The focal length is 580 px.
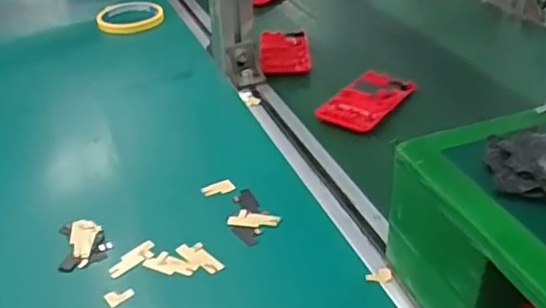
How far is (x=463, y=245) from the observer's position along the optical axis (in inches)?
13.75

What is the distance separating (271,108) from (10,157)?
0.69 metres

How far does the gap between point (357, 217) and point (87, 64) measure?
1.879ft

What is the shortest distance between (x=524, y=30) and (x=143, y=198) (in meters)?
0.73

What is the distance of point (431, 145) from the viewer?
0.37 meters

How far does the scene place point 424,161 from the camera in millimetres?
353

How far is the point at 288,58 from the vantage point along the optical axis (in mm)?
689

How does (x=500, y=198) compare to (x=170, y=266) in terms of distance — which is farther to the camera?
(x=170, y=266)

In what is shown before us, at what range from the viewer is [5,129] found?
1053mm

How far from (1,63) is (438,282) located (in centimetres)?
79.0

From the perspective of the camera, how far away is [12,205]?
117.2 cm

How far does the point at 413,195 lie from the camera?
1.229 ft

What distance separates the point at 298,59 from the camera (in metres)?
0.69

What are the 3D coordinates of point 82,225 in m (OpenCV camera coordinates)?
(-0.154, 0.058, 0.474)

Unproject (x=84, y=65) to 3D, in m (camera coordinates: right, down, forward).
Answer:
(-0.289, -0.135, 0.893)

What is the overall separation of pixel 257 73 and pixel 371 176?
184 millimetres

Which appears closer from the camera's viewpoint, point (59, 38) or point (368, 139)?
point (368, 139)

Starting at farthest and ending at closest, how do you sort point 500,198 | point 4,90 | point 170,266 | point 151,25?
point 4,90
point 151,25
point 170,266
point 500,198

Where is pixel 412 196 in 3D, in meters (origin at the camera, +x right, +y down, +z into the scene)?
(0.090, 0.027, 0.376)

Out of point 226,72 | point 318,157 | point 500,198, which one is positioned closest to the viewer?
point 500,198

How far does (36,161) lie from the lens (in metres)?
1.10

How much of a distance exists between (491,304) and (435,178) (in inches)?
3.11

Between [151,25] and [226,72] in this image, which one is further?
[151,25]
